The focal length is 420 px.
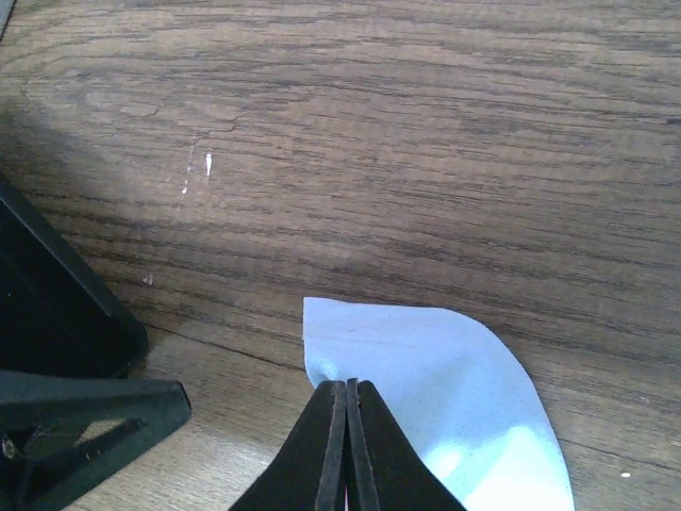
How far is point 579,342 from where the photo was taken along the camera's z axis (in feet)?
0.506

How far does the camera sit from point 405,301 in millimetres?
171

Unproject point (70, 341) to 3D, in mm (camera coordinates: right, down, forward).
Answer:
(-132, 42, 203)

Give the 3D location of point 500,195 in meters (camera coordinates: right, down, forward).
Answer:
(0.064, -0.024, 0.164)

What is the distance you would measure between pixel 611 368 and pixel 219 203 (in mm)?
176

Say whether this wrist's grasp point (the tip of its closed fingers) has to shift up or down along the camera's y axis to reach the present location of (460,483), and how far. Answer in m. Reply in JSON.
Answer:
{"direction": "down", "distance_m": 0.049}

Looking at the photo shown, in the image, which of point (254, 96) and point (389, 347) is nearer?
point (389, 347)

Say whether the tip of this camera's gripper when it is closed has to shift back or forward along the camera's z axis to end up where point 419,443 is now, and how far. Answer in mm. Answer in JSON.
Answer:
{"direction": "forward", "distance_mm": 58}

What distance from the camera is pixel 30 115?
0.229 meters

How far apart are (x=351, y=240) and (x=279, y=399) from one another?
7.7 centimetres

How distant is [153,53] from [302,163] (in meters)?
0.103

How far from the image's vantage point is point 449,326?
0.161m

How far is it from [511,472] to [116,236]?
0.674 feet

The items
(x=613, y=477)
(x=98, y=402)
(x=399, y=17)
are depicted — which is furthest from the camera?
(x=399, y=17)

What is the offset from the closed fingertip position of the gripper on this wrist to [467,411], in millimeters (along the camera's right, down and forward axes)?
(46, 23, 57)

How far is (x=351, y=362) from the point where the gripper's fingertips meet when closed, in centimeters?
6.5

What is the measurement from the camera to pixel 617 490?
0.487ft

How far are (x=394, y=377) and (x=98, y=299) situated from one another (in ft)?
0.465

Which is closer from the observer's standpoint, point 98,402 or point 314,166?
point 98,402

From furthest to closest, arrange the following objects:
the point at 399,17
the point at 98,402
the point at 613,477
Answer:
the point at 399,17
the point at 613,477
the point at 98,402

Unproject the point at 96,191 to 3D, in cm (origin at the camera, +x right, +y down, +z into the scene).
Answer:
(-12.6, -3.4, 21.5)

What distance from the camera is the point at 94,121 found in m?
0.218

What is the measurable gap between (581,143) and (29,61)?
0.935ft

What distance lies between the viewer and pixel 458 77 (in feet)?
0.561

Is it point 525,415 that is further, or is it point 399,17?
point 399,17

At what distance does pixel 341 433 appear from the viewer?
7.0cm

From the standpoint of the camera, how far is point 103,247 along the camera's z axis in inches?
8.33
